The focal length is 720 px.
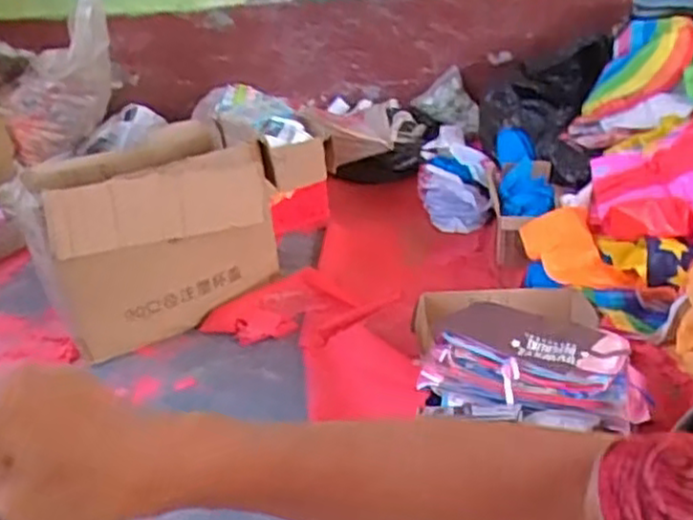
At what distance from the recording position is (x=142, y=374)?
58.73 inches

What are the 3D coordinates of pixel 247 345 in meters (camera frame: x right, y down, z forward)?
(-0.213, 0.184, 1.560)

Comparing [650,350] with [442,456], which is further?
[650,350]

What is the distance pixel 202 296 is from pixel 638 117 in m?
1.278

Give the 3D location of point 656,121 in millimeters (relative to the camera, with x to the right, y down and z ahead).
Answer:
(833, -372, 1925)

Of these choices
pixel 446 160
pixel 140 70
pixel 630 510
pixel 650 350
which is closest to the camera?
pixel 630 510

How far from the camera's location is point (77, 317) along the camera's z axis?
1559 mm

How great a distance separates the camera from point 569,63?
225.2 centimetres

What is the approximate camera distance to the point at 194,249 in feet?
5.121

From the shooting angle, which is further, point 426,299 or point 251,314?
point 251,314

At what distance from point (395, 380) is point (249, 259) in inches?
21.57

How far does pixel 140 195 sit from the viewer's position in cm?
149.5

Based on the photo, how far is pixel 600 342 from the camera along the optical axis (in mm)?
1205

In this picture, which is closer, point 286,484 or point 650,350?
point 286,484

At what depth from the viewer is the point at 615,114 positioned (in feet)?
6.645

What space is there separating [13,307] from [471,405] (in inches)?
49.36

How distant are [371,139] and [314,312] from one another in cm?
70.3

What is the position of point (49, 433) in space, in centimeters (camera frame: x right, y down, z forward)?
(-11.6, 6.8, 28.6)

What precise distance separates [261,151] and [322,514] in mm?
1359

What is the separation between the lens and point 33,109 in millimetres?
2334

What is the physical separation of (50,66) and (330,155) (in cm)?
97.0

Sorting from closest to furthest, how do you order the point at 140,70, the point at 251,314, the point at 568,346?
1. the point at 568,346
2. the point at 251,314
3. the point at 140,70

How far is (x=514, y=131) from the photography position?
6.568 feet
